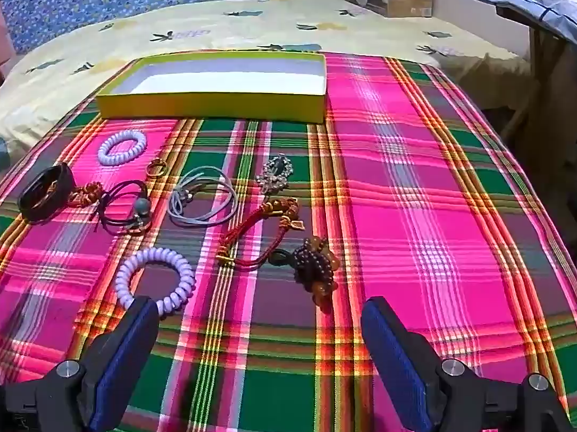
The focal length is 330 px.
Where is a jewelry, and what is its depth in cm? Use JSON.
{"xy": [193, 180], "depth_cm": 25.5}
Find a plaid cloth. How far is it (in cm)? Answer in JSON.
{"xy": [260, 391], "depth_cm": 14.0}
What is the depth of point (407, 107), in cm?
35.6
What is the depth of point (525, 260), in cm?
18.5
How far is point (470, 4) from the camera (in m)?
0.999
